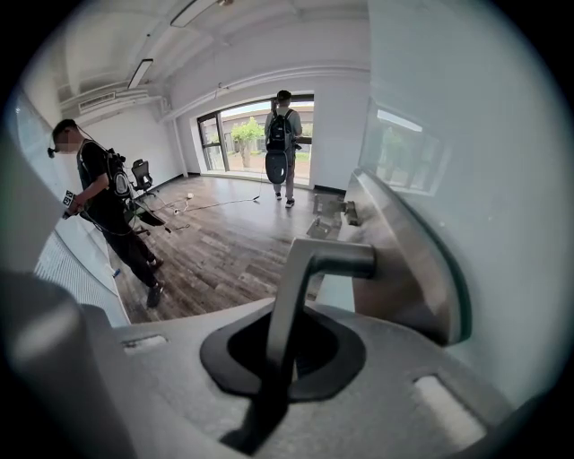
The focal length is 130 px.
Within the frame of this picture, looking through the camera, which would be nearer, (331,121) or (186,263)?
(186,263)

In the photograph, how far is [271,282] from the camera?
3.501 ft

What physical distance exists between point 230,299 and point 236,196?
178.7 centimetres

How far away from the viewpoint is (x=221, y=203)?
204.6cm

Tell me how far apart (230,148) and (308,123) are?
200.2cm

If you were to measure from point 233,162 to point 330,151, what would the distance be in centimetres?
240.9

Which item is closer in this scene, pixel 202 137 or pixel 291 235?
pixel 291 235

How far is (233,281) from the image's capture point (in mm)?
1053

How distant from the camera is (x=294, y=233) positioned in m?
1.557

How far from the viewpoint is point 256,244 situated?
140.5 cm

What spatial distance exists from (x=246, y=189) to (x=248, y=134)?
1314 millimetres

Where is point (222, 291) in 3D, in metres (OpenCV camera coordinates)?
(-0.553, 0.521, 0.965)

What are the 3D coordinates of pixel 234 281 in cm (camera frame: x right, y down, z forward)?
(-48.1, 45.5, 105.3)

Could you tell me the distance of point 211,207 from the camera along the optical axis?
1.964 meters

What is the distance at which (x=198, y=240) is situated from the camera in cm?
139.5

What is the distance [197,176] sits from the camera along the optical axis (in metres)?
3.266

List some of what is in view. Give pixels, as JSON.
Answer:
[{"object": "lever handle", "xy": [308, 264]}, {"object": "handle plate", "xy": [404, 261]}]

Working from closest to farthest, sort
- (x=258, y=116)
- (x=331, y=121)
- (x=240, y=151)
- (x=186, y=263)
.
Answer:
(x=186, y=263), (x=331, y=121), (x=258, y=116), (x=240, y=151)
